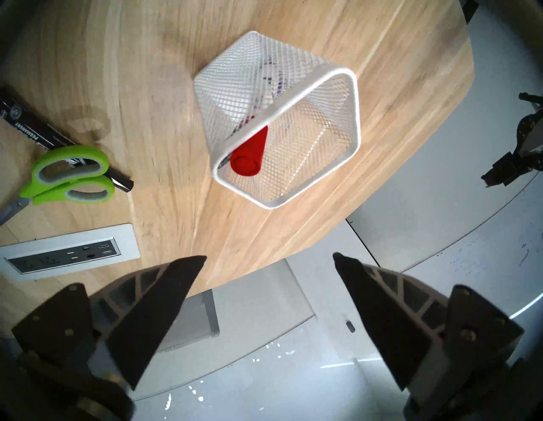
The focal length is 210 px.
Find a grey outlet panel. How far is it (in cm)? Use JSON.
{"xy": [68, 254], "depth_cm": 25.6}
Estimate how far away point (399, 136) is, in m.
0.464
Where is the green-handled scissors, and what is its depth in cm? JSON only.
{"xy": [71, 176], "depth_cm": 15.1}
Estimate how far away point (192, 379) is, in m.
1.728
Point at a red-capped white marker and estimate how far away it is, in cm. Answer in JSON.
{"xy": [248, 156], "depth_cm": 10.6}
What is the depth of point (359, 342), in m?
2.084
